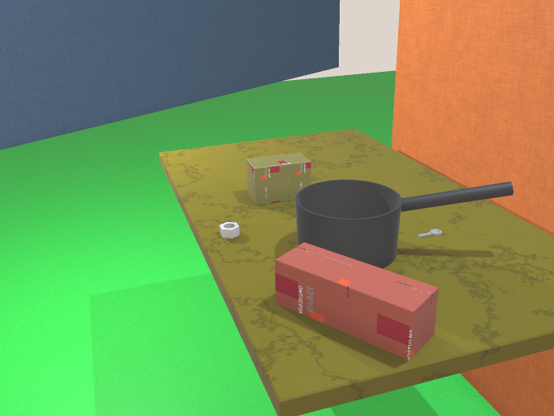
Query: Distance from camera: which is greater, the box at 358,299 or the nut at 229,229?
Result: the nut
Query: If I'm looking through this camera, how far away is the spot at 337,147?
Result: 1.48 meters
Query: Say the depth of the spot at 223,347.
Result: 1.68 meters
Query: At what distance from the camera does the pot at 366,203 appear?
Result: 0.99 meters
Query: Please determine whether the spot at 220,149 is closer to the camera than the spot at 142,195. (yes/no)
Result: yes
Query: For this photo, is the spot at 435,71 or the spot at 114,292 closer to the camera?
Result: the spot at 435,71
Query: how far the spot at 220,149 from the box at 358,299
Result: 0.87 meters
